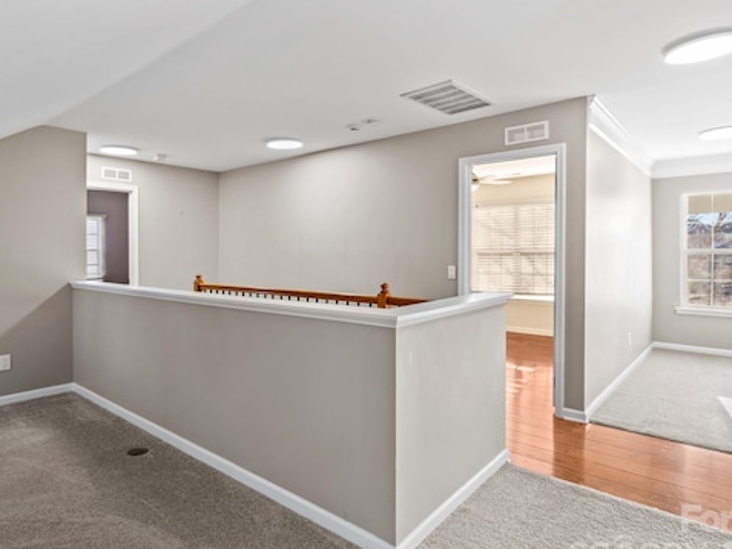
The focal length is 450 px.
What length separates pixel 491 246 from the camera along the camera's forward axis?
7618 millimetres

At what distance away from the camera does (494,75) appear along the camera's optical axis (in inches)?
117

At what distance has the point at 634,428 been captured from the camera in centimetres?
336

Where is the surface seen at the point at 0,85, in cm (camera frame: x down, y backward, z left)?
(-76, -173, 147)

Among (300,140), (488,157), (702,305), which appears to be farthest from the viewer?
(702,305)

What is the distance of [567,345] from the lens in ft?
11.6

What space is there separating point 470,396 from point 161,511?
162cm

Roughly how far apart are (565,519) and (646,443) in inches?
51.9

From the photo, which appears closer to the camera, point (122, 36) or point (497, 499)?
point (122, 36)

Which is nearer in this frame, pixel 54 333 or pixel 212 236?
pixel 54 333

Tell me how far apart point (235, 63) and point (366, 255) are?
252 centimetres

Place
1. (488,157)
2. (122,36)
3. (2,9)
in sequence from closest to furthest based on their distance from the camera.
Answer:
(2,9), (122,36), (488,157)

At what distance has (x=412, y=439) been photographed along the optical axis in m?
1.90

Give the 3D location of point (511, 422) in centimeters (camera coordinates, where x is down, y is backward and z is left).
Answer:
(113, -349, -110)

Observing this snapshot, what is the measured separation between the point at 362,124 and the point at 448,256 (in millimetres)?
1460

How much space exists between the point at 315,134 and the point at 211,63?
180cm

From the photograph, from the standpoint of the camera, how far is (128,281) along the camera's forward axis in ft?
18.2

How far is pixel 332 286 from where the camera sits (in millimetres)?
5155

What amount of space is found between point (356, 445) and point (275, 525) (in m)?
0.56

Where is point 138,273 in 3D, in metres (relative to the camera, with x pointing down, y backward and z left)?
(-0.01, -5.37, 2.79)

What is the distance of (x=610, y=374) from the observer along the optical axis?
415cm

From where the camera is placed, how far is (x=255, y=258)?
19.4ft
